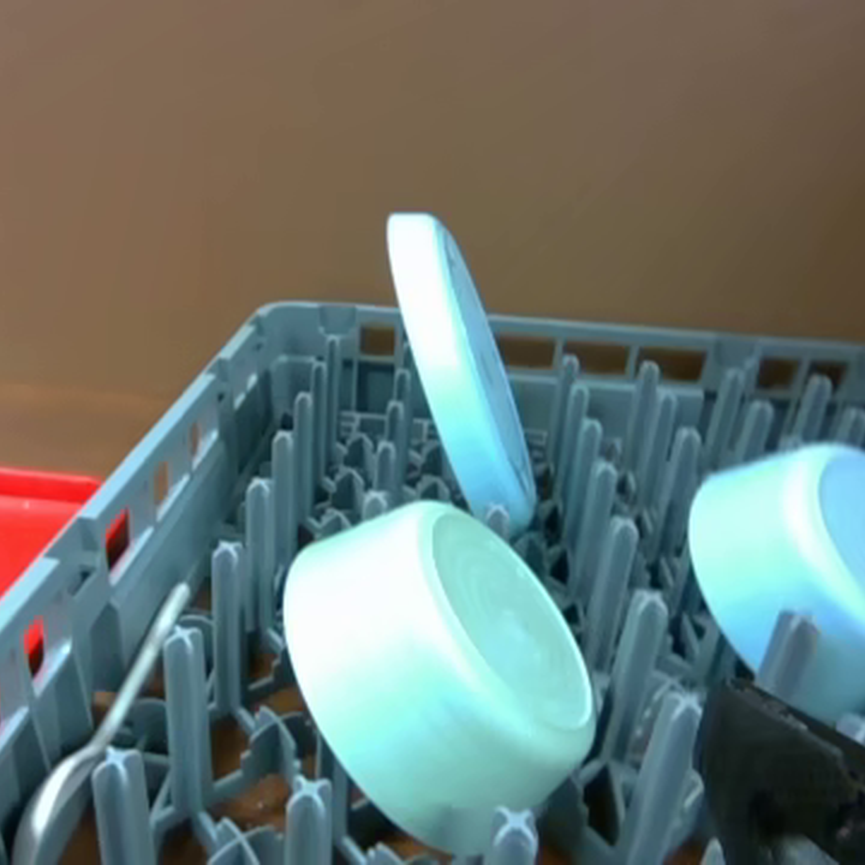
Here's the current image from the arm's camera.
Could you estimate how far the spoon @ <118, 707> is from the fingertips of the gripper in mm? Answer in a sentence.
Answer:
I estimate 237mm.
